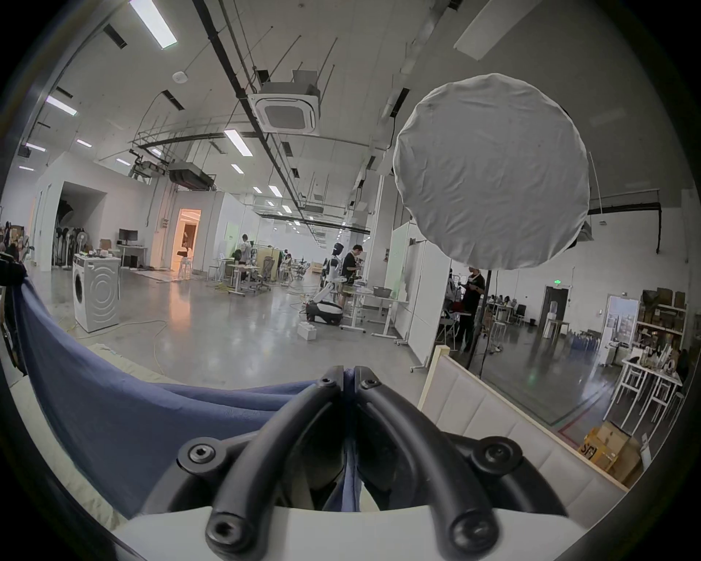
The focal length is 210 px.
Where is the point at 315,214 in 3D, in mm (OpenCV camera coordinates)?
(-1297, -2389, 7228)

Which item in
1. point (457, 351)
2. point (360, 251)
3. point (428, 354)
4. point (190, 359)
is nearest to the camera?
point (190, 359)

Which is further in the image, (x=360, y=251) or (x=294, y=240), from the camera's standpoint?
(x=294, y=240)

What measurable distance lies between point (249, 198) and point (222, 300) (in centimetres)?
464.3

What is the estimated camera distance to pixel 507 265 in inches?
29.48

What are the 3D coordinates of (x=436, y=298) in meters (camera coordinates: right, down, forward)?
(1.098, 0.230, 2.515)

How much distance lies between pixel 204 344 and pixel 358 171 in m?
6.780

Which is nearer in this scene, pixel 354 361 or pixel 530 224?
pixel 530 224

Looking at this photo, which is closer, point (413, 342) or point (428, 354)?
point (428, 354)

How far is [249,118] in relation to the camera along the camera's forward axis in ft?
9.010

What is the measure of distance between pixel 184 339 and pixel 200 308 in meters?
1.457

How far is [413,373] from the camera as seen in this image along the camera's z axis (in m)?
2.336

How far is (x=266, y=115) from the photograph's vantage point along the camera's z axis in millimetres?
2316

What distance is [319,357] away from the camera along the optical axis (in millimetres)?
2465

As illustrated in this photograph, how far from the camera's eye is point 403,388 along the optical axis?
196.9cm

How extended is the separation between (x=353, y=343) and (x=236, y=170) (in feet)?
23.608

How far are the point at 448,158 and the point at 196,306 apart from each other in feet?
14.268

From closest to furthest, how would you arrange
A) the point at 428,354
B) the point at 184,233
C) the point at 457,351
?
the point at 428,354 < the point at 457,351 < the point at 184,233

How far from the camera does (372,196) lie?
22.129 ft

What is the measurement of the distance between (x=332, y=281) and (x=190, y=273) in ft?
16.480

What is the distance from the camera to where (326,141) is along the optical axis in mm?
5499

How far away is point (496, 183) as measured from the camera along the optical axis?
0.587 metres

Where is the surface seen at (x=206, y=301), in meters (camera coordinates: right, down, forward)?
(-3.054, 0.433, 3.703)
